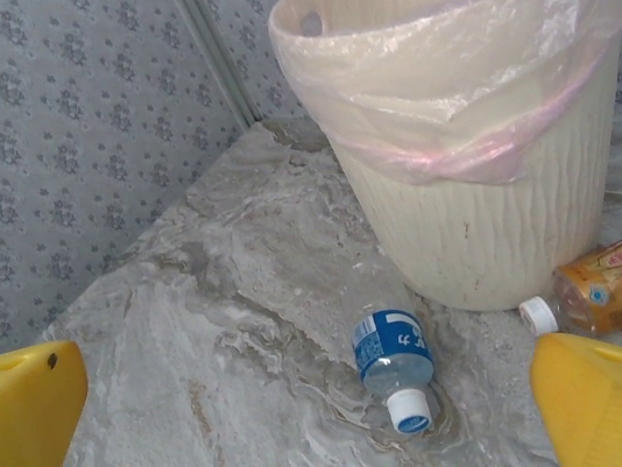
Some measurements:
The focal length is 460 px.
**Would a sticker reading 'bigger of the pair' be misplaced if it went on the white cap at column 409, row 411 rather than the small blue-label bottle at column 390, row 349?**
yes

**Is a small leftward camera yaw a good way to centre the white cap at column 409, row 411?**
no

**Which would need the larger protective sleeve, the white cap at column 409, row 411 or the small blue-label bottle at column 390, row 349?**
the small blue-label bottle

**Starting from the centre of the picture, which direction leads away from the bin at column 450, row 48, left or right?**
left

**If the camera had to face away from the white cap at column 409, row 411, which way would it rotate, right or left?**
left

